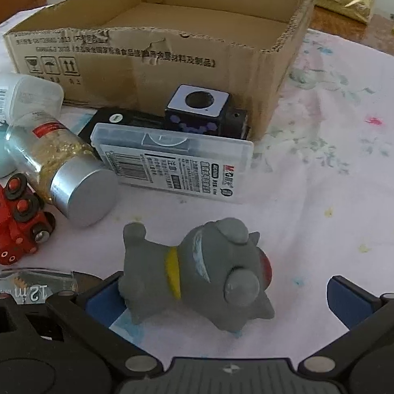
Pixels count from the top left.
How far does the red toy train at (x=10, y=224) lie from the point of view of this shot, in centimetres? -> Roughly 15.5 centimetres
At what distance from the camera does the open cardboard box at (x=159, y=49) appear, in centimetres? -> Roughly 17.8 centimetres
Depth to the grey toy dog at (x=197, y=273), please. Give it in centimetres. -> Roughly 12.2 centimetres
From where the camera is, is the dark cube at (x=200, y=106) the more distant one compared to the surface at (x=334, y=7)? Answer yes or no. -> No
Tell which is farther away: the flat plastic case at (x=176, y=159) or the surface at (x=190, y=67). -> The surface at (x=190, y=67)
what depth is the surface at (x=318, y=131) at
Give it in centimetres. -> Roughly 22.7 centimetres
